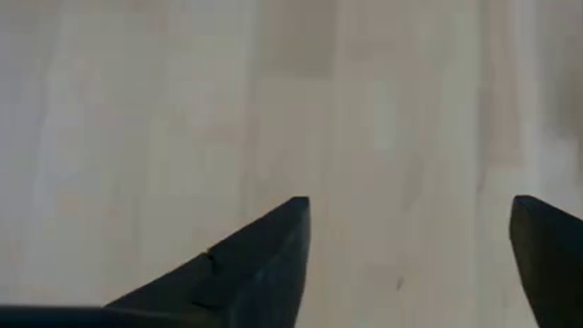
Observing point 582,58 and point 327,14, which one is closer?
point 327,14

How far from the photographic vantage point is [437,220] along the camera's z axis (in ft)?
0.85

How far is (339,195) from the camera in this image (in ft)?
0.83

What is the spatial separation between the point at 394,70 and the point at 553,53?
0.395 feet

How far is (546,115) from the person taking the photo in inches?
11.12

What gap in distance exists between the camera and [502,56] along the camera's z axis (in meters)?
0.28

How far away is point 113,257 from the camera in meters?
0.23

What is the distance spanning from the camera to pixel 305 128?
25.4 centimetres

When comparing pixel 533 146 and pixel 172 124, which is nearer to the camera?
pixel 172 124

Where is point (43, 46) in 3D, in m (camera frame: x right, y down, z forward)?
(-0.118, -0.058, 0.236)

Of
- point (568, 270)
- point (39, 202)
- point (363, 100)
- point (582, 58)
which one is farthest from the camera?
point (582, 58)

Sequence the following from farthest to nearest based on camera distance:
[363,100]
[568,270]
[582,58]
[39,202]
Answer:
[582,58], [363,100], [39,202], [568,270]

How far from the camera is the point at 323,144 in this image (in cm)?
25.4

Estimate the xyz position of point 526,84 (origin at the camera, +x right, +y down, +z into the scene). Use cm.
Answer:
(15.5, -5.2, 28.2)

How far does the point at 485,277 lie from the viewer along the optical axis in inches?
10.32

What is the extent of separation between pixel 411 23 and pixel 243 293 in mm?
242

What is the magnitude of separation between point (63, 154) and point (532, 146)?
265mm

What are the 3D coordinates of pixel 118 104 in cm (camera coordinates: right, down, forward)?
(-8.4, -3.0, 23.9)

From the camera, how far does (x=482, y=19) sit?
0.28 m

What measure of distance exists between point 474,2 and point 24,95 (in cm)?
25.8

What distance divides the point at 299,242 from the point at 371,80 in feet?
0.61

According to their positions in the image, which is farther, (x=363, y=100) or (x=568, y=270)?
(x=363, y=100)
